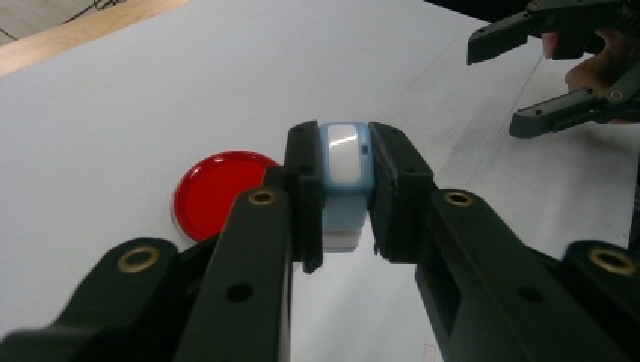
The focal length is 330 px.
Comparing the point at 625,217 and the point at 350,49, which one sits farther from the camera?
the point at 350,49

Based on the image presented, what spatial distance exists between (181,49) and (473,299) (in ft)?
1.190

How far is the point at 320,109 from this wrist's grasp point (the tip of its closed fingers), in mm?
194

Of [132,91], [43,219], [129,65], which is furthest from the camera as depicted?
[129,65]

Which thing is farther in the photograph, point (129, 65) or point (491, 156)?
point (129, 65)

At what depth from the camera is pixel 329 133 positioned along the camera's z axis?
0.351ft

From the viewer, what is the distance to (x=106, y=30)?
0.383 m

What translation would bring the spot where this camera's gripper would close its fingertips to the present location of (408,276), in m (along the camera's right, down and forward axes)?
(0.049, 0.063, 0.093)

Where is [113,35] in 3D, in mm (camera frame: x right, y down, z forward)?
(-218, -155, 344)

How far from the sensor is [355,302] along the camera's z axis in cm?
19.0

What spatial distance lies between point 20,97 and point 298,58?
9.79 inches

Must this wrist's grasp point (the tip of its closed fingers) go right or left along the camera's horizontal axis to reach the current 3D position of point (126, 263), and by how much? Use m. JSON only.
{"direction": "left", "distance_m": 0.040}

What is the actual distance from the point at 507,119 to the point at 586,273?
0.920 ft

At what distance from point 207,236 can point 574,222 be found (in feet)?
0.830

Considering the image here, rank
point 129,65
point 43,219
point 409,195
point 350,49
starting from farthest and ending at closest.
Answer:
point 350,49, point 129,65, point 43,219, point 409,195

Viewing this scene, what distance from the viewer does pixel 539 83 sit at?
339 mm

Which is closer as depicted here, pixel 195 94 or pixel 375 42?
pixel 195 94

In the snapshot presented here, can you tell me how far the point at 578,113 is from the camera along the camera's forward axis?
0.595 ft

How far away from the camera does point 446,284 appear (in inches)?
3.01

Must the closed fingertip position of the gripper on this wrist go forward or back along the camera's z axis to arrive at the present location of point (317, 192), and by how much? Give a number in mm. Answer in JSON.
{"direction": "back", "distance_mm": 24}

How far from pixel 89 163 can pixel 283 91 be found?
166 millimetres

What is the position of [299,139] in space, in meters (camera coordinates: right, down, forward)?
(-0.006, -0.013, 0.103)

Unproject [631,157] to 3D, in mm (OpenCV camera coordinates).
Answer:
(267, -20, 279)

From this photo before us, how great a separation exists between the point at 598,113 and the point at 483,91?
0.503 feet

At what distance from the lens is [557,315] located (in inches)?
1.89

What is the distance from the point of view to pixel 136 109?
279 mm

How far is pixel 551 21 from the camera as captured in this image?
208 millimetres
